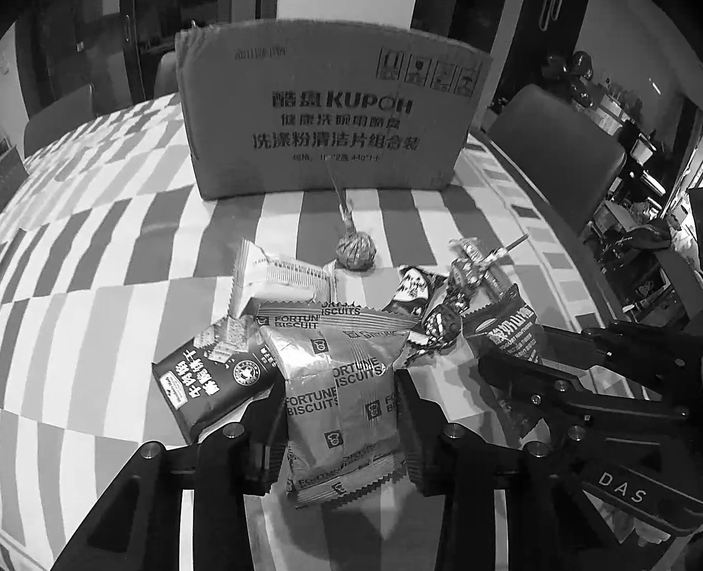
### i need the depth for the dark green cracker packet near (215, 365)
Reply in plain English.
0.133 metres.

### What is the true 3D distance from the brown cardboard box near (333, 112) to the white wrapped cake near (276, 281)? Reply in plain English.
They're about 0.131 metres apart.

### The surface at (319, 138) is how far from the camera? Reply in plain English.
It's 0.198 metres away.

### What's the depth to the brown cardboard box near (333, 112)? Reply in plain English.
Maybe 0.181 metres.

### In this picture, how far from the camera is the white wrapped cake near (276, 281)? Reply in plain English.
Looks like 0.144 metres.

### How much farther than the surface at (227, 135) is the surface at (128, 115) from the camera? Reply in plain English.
Roughly 0.213 metres farther from the camera.

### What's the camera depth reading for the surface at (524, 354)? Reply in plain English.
Its depth is about 0.120 metres.

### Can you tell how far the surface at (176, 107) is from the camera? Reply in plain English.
That's 0.387 metres.

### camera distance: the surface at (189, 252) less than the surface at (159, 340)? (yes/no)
no

